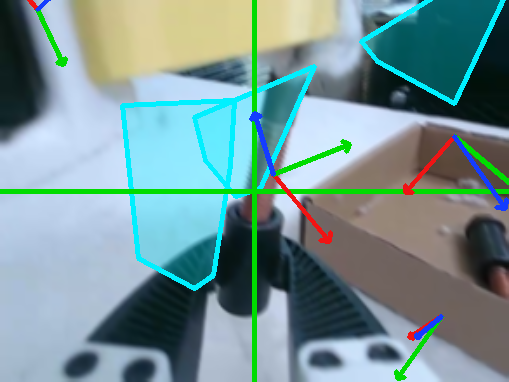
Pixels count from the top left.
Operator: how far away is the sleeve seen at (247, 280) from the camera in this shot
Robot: About 118 mm.
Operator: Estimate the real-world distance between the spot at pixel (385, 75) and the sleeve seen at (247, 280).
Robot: About 1522 mm.
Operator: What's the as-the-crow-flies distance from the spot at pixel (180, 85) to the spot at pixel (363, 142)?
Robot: About 324 mm.
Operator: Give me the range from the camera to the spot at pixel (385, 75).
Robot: About 1463 mm.
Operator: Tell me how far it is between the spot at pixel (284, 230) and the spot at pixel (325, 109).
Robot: About 251 mm.
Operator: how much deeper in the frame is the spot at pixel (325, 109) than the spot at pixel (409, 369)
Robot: About 376 mm.
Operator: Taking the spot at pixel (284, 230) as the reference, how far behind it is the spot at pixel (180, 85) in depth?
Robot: About 316 mm.
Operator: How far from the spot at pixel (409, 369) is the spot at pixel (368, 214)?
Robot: About 191 mm.
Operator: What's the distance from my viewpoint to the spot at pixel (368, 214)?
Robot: About 257 mm.
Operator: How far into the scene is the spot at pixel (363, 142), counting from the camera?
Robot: About 363 mm.
